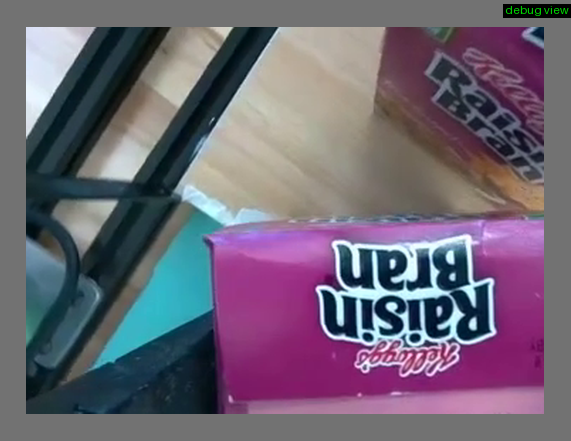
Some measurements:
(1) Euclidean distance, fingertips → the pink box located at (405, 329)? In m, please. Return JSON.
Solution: {"result_m": 0.032}
